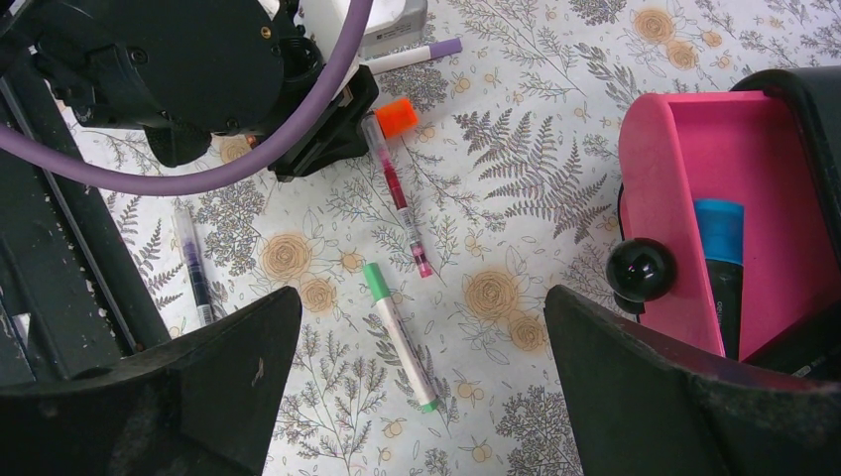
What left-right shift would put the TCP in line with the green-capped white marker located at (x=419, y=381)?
left: 0.4 centimeters
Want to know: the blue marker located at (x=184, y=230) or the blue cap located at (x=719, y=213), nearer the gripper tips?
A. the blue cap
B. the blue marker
A
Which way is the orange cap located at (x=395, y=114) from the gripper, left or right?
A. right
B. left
B
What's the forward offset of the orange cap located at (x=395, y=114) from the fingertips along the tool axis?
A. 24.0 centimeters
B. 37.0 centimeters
A
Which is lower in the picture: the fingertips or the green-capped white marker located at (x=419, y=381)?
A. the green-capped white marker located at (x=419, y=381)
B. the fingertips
A
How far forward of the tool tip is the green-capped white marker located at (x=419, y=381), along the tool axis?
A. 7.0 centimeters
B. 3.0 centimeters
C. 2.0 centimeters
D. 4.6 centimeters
D
